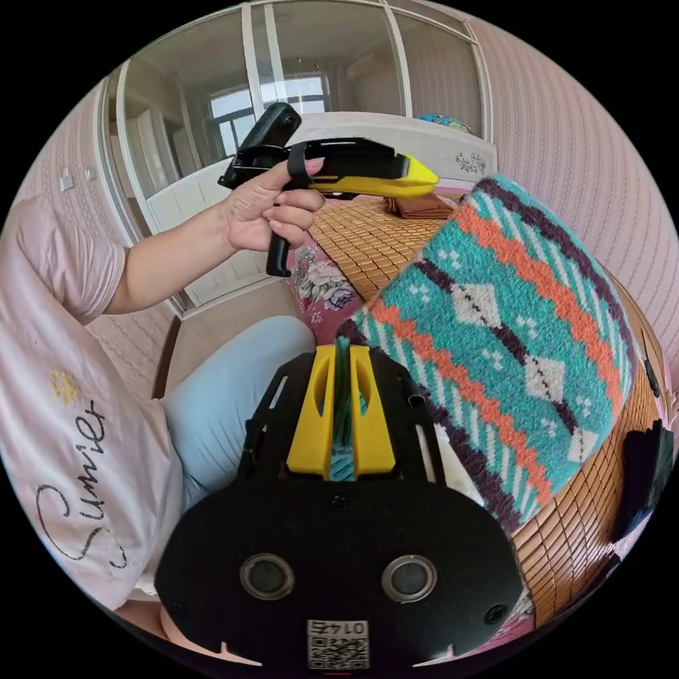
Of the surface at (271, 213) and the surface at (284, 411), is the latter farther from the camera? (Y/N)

N

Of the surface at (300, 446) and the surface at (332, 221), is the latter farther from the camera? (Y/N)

Y

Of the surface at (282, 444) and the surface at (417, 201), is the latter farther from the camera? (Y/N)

Y

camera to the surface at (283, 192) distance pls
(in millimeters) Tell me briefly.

About 158 mm.

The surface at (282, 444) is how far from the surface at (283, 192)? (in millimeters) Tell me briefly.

Estimated: 213 mm.

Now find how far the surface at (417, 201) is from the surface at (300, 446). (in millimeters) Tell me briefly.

Close to 898 mm.

